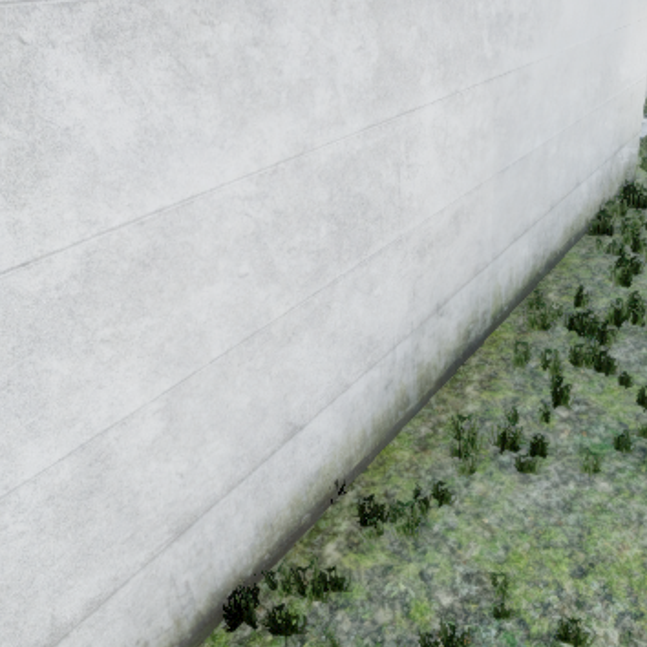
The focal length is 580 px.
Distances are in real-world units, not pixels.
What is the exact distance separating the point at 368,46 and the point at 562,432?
5.12 metres

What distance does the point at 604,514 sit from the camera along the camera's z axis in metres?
6.30

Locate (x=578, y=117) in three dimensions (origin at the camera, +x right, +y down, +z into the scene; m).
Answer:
(4.58, -3.71, 9.90)

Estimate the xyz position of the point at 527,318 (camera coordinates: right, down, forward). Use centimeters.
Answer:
(333, -13, 948)

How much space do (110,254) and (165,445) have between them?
1.61 metres

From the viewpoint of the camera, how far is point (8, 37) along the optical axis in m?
2.96

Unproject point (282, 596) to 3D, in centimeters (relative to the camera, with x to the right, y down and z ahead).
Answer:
(-37, 251, 593)

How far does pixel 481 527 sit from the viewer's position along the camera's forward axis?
6352 mm

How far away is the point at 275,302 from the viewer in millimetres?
5149

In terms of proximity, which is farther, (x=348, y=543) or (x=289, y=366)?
(x=348, y=543)

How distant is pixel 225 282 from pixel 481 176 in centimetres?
443

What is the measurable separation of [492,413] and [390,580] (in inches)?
105

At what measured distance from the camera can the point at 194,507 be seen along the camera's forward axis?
5123 millimetres

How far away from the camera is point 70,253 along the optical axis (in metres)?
3.60

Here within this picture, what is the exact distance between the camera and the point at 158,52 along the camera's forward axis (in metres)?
3.60

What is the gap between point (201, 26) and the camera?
3776mm

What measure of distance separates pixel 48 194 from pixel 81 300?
27.9 inches

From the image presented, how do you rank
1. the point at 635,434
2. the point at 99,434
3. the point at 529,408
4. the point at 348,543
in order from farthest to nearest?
1. the point at 529,408
2. the point at 635,434
3. the point at 348,543
4. the point at 99,434

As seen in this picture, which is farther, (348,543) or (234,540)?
(348,543)

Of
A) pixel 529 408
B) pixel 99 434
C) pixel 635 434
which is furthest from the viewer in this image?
pixel 529 408

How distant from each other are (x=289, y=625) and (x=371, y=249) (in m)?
3.54

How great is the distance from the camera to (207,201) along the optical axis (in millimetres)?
4266

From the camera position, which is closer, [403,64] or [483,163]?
[403,64]
